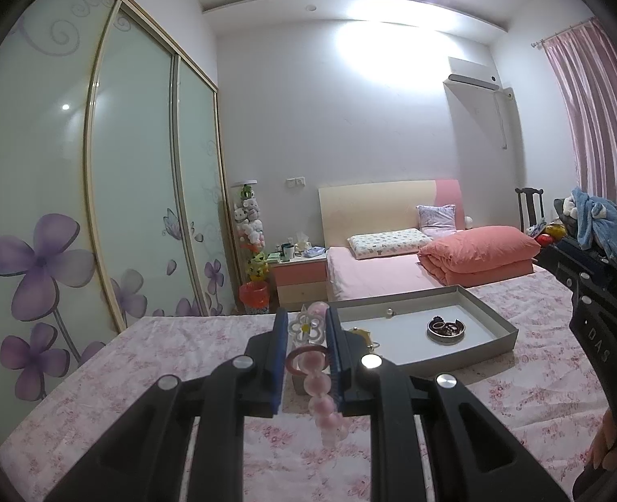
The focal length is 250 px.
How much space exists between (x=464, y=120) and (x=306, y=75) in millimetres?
1760

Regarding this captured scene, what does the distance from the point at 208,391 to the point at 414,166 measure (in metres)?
2.540

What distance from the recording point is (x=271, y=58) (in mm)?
1994

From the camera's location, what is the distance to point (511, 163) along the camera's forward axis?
212.8 centimetres

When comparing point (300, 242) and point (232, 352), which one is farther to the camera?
point (300, 242)

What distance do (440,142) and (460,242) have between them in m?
1.512

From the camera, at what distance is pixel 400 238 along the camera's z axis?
1.969 meters

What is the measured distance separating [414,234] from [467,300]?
68.39 inches

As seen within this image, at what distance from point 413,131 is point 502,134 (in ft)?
4.313

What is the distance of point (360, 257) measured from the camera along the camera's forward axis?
1869 millimetres

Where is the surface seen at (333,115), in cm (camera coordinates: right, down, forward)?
(24.4, -129.0, 212.1)

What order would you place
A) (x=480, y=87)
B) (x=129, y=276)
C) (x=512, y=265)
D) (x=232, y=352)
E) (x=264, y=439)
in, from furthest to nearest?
(x=480, y=87) > (x=512, y=265) > (x=129, y=276) > (x=232, y=352) > (x=264, y=439)

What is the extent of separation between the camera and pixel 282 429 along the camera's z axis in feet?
0.714

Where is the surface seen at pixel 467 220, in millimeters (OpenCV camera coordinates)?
(1630, -320, 2159)

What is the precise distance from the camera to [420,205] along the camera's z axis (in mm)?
2173

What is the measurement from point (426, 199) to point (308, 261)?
4.220ft

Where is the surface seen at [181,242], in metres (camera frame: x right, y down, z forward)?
(-0.809, -0.059, 1.441)

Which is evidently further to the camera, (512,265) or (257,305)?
(257,305)

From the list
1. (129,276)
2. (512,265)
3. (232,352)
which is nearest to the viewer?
(232,352)

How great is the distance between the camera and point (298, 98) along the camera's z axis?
2092mm

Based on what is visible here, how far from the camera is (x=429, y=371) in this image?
0.842 ft

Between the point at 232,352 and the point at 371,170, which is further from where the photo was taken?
the point at 371,170

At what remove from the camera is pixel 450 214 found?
2112 millimetres
